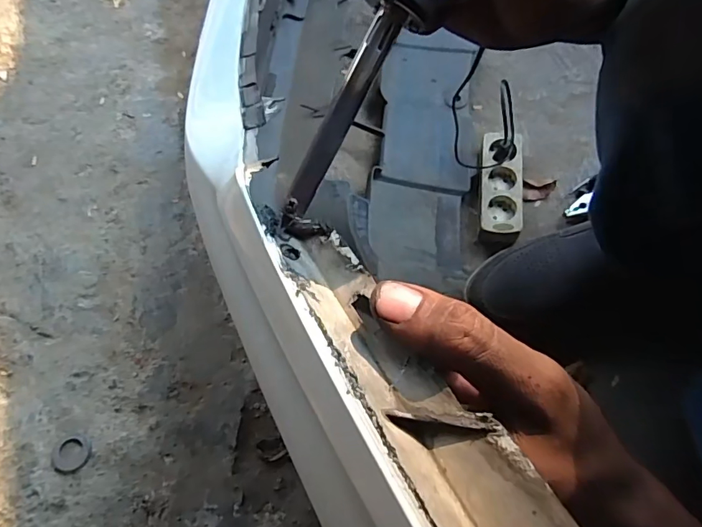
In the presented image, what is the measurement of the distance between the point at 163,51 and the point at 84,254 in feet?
1.182

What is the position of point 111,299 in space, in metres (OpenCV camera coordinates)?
(-0.323, 0.048, 0.619)

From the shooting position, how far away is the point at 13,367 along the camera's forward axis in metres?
0.600

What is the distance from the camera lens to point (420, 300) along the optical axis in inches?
6.47

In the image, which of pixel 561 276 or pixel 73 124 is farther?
pixel 73 124

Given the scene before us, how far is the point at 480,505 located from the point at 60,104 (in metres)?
0.827

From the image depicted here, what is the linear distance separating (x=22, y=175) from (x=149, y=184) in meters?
0.201

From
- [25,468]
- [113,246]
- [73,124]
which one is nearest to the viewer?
[25,468]

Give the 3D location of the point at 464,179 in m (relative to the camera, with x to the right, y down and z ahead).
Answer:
(0.165, -0.123, 0.681)

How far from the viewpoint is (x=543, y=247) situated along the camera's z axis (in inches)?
23.26

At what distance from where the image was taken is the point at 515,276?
57.4 centimetres

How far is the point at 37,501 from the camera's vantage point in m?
0.543

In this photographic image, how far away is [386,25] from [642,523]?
0.210m

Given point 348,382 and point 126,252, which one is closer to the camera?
point 348,382

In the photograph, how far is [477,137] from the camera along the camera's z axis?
27.79 inches

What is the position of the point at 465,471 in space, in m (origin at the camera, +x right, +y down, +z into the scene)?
(0.035, 0.063, 0.143)

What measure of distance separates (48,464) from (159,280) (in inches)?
10.02

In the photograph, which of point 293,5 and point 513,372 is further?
point 293,5

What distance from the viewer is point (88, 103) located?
0.723 meters

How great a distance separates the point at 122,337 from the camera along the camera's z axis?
0.605m

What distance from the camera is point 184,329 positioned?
0.600 metres

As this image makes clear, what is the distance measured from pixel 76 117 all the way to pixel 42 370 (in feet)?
1.264

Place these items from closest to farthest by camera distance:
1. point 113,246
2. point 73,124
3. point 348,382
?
point 348,382 < point 113,246 < point 73,124
